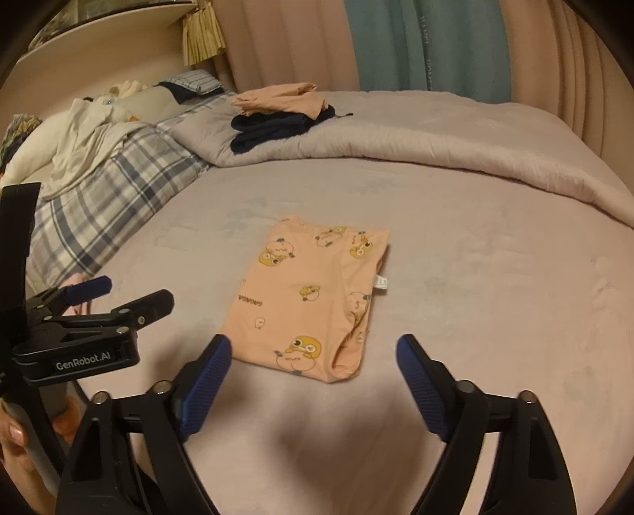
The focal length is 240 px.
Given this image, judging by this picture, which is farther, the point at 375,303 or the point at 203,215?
the point at 203,215

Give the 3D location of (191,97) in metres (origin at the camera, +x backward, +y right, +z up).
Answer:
(-0.891, -0.637, 0.886)

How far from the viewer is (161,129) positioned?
0.711 metres

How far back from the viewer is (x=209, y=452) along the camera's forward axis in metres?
0.185

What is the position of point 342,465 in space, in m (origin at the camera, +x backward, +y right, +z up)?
(-0.165, 0.023, -0.170)

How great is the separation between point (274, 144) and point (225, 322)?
58.1 cm

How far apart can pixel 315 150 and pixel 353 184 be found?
207 mm

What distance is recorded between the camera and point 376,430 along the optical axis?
183 millimetres

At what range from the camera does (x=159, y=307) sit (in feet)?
0.452

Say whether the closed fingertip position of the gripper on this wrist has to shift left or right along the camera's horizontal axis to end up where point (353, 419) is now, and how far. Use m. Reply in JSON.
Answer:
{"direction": "right", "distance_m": 0.033}

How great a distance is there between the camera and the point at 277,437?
193 mm

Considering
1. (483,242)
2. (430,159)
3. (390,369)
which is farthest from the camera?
(430,159)

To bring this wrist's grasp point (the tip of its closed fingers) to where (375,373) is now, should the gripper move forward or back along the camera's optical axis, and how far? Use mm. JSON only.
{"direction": "forward", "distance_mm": 94}

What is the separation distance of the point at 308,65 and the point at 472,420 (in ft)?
5.097

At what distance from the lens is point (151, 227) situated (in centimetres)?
59.0

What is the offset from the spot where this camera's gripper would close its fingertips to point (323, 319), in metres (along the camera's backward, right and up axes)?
(-0.128, 0.006, -0.014)

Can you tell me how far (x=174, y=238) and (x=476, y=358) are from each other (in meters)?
0.606

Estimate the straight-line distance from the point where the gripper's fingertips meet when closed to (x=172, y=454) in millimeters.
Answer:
96

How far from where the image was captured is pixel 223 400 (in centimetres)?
22.9

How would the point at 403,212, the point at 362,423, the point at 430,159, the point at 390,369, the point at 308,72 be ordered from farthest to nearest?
the point at 308,72
the point at 430,159
the point at 403,212
the point at 390,369
the point at 362,423

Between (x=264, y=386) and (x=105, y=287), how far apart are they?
0.195 meters

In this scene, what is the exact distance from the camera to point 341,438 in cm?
18.4

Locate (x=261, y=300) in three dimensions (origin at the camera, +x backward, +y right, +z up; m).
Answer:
(-0.290, -0.066, -0.034)

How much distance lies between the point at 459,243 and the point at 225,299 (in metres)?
0.358

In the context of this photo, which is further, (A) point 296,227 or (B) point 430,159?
(B) point 430,159

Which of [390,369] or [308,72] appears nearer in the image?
[390,369]

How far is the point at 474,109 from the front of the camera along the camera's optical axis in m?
0.662
